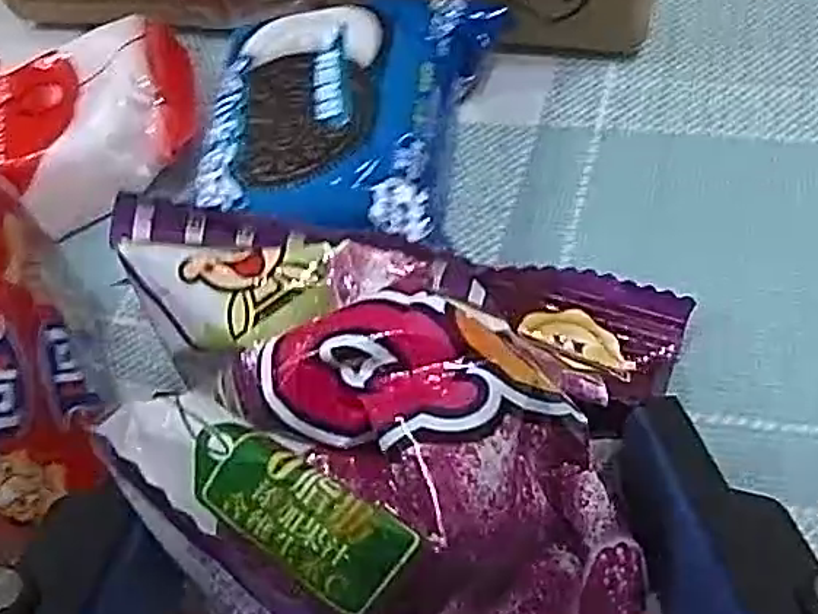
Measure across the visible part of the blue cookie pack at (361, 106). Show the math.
Physical size ≈ 5.4 cm
Opposite edges: (219, 84), (451, 121)
Apparent size = √((451 - 219)² + (121 - 84)²) = 235 px
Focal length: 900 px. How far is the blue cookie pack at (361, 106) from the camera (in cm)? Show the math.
Distance = focal length × physical size / apparent size = 900 × 5.4 / 235 = 20.7 cm
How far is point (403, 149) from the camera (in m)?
0.180
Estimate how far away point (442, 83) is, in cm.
19.8
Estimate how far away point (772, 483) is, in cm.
14.2
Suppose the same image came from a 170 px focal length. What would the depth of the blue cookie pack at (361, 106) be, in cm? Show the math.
Distance = focal length × physical size / apparent size = 170 × 5.4 / 235 = 3.9 cm
